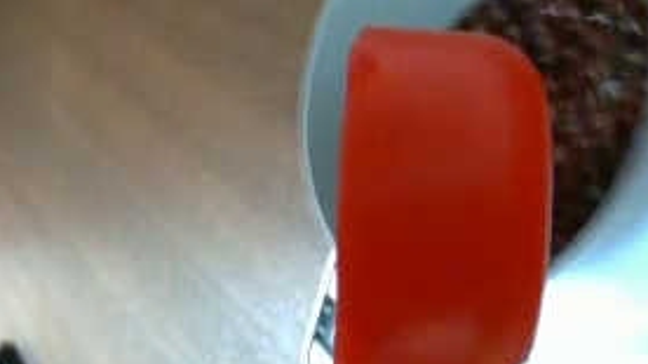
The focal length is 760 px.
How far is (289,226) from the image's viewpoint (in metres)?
0.388

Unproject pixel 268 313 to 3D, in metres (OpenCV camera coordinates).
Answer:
(-0.028, 0.069, 0.395)

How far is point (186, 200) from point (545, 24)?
29.0 cm

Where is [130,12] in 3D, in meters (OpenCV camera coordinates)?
(-0.135, -0.117, 0.555)

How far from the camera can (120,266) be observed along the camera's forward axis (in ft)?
1.739

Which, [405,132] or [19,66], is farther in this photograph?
[19,66]

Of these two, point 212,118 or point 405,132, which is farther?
point 212,118

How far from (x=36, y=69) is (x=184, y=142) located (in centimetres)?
27.6

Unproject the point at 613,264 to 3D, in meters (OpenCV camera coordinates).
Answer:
(0.079, 0.023, 0.205)

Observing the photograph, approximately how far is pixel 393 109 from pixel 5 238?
2.279 feet

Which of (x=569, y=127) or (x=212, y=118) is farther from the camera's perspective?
(x=212, y=118)

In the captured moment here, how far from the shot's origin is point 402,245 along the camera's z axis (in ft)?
0.314

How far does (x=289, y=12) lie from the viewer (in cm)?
40.8

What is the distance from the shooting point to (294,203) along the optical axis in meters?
0.387

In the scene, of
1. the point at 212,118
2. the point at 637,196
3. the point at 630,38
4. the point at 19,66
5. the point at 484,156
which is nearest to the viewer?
the point at 484,156

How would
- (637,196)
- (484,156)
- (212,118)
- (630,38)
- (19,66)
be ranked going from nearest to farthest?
(484,156) → (637,196) → (630,38) → (212,118) → (19,66)

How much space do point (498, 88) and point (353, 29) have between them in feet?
0.482

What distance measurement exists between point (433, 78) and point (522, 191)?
1.9 cm

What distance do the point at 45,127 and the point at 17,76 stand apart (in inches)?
3.67

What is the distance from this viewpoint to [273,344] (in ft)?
1.274

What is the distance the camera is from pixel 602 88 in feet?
0.692

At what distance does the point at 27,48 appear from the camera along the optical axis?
0.713 metres

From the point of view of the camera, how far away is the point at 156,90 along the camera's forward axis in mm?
513
